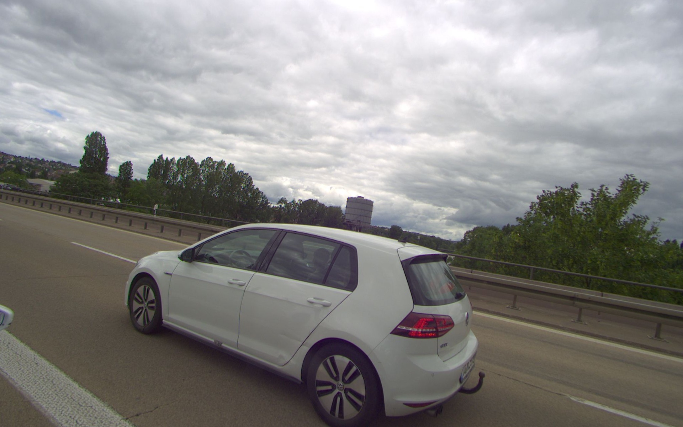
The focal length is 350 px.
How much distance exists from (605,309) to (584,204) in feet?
15.5

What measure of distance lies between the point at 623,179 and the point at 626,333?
16.9 ft

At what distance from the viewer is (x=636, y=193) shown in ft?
34.1

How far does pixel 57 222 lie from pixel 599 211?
20461 mm

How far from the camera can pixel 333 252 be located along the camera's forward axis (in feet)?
9.70

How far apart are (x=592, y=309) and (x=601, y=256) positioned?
222 cm

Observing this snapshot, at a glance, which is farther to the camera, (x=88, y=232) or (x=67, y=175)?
(x=67, y=175)

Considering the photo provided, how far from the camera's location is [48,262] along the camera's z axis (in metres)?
7.04

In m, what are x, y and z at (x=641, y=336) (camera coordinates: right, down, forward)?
(6.10, 2.24, 7.18)

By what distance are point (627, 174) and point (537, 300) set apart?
15.8 ft

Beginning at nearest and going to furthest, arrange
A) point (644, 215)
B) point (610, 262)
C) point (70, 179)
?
1. point (610, 262)
2. point (644, 215)
3. point (70, 179)

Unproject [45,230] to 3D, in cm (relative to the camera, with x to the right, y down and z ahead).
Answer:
(-1012, 24, 1194)

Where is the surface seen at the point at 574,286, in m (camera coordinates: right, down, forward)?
(6.24, 1.65, 9.45)

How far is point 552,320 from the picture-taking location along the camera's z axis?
7671 mm

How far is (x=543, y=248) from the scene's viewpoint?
10.9 metres

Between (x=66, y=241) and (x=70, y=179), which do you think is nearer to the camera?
(x=66, y=241)

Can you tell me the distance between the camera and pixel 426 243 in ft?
10.4

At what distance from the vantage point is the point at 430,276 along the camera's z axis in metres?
2.53

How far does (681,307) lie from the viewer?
768 cm

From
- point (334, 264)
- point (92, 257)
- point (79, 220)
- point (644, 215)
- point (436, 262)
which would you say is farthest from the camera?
point (79, 220)

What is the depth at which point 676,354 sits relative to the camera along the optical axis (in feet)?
20.8

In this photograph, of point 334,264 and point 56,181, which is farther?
point 56,181

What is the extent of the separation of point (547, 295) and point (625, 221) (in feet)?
11.9
